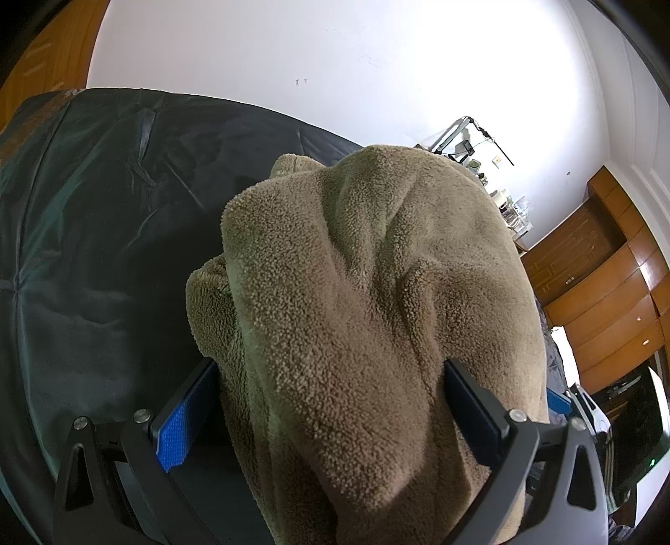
Q: What's the camera-distance offset of the cluttered shelf @ 507,201 beyond pixel 424,89, in centimeters? Tell me briefly.
A: Roughly 85.4 centimeters farther from the camera.
Q: Please report the distance between the lens and pixel 335,342. I need it in centimeters. Tell me briefly.
A: About 8.0 centimeters.
Q: Range to the tan fleece garment @ 369,293, in centimeters? Tell me briefly.
A: 10.0 centimeters.
Q: is the camera less than 10 centimeters away from pixel 283,315
Reply YES or NO.
A: YES.
Q: Depth of pixel 508,188 from the viewer, in centimeters? Tell me briefly.
A: 212.8 centimeters or so.
Q: For this image, determine the depth of pixel 208,251. I need it in centimeters. Tell me briefly.
A: 12.8 centimeters or so.
Q: camera to pixel 184,167 distance pls
I need it in centimeters. Tell me briefly.
A: 14.6 centimeters, roughly.
Q: Depth to pixel 435,112, please. I need it in centimeters. Tell me briefly.
A: About 138.1 centimeters.
